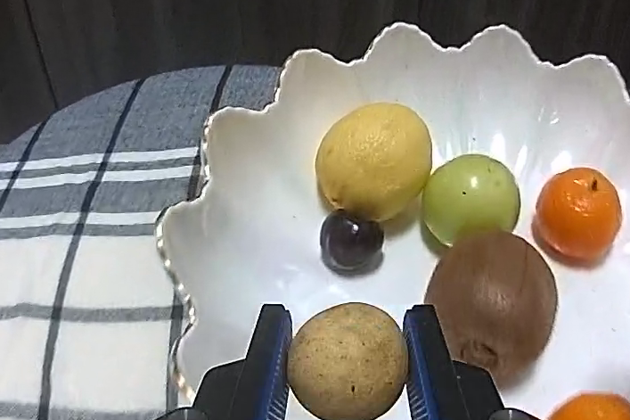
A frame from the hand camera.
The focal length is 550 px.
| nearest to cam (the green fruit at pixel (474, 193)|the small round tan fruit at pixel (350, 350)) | small round tan fruit |
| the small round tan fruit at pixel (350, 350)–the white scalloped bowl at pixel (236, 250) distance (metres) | 0.138 |
